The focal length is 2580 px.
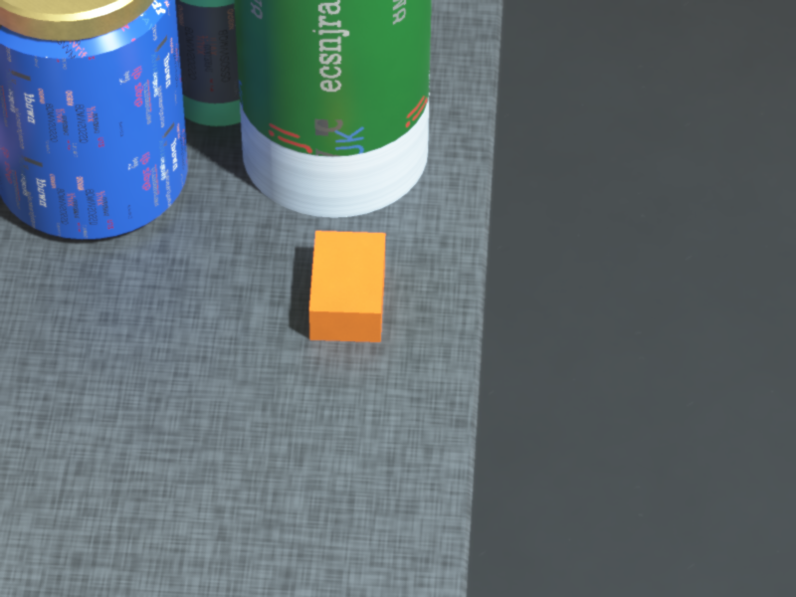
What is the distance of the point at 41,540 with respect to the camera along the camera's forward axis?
3.511 feet

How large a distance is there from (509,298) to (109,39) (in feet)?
3.25

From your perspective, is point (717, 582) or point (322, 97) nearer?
point (322, 97)

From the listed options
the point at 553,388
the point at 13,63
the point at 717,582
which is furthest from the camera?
the point at 553,388

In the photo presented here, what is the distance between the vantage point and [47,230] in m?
1.18

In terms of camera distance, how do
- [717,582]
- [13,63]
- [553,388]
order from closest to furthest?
1. [13,63]
2. [717,582]
3. [553,388]

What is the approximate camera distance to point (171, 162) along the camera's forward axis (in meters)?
1.17

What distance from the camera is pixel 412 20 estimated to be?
1.12 m

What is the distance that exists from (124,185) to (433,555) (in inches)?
8.93

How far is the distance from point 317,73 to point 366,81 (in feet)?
0.07

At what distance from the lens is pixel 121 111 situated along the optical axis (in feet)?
3.68

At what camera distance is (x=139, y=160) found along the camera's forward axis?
1.15m

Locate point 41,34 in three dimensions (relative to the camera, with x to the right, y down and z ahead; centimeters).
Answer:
(-15.0, -11.1, 108.6)

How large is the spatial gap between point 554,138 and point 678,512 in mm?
399

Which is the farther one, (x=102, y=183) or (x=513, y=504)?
(x=513, y=504)

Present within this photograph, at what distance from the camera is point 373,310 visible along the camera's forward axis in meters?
1.13

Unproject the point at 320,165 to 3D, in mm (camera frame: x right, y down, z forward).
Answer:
(-35, -60, 1168)

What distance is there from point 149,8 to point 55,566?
241 mm

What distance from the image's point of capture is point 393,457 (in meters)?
1.10

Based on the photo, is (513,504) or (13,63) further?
(513,504)

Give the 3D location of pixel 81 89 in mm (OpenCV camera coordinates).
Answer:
(-136, -90, 1104)

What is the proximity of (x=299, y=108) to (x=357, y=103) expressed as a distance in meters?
0.03

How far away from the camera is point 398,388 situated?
3.693 feet
